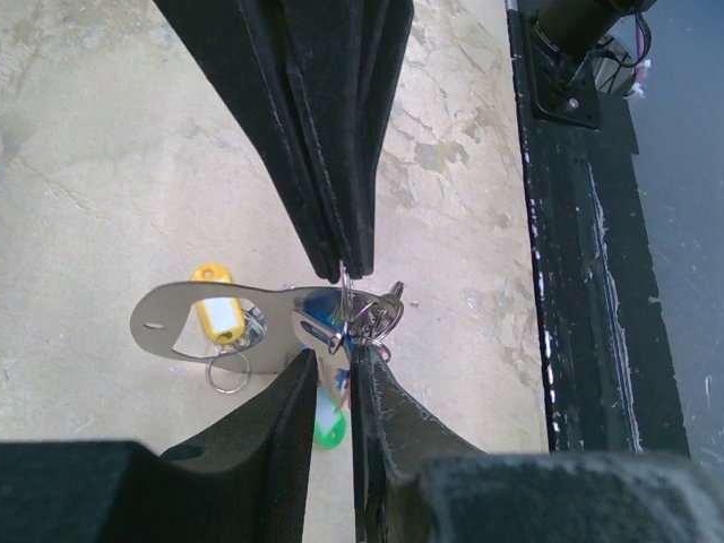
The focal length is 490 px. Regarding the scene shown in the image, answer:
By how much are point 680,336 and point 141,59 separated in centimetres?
45.0

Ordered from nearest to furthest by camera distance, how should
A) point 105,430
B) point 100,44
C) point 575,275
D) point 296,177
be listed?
point 296,177 < point 105,430 < point 100,44 < point 575,275

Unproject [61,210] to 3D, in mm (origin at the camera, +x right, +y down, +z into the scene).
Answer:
(-170, -34, 275)

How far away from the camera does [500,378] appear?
1.063ft

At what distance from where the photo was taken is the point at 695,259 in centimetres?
41.9

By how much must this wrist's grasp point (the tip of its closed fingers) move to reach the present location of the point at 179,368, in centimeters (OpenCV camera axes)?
(-9.3, 2.7, 11.6)

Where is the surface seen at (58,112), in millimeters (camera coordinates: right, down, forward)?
(-185, -97, 295)

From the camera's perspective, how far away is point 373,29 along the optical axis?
0.333 feet

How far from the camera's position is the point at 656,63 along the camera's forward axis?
0.516 meters

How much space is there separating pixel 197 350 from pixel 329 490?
4.18 inches

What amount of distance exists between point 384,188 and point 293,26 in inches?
10.56

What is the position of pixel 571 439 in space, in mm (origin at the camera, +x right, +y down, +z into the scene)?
(140, 112, 320)

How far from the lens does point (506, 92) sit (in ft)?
1.419

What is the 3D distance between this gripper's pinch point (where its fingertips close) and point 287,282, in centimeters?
15.9

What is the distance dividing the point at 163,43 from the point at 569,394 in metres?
0.372

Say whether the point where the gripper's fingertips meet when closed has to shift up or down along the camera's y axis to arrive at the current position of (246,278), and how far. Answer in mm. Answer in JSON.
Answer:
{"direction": "up", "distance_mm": 21}

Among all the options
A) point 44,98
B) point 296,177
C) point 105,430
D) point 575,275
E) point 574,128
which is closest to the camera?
point 296,177

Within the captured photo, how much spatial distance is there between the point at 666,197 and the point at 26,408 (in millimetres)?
506

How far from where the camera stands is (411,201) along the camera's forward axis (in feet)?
1.163

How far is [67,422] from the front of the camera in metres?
0.238

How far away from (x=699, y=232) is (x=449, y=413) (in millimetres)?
309

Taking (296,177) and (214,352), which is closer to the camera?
(296,177)

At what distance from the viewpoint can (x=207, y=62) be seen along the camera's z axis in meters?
0.091

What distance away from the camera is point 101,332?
10.16 inches

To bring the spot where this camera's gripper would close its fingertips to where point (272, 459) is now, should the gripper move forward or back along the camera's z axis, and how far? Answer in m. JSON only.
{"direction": "back", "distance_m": 0.079}

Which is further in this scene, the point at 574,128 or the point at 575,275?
the point at 574,128

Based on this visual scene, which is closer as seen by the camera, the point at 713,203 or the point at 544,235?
the point at 544,235
